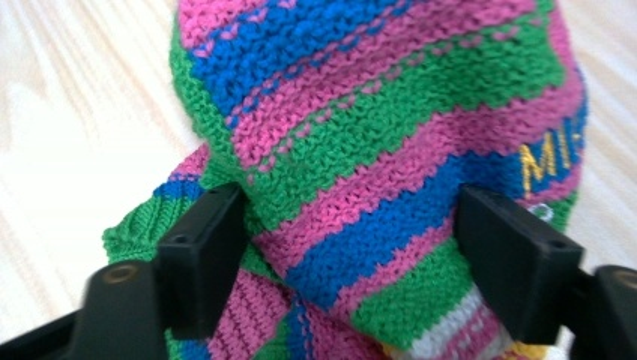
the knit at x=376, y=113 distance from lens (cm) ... 7.4
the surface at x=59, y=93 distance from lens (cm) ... 12.5
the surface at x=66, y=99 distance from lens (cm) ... 12.4
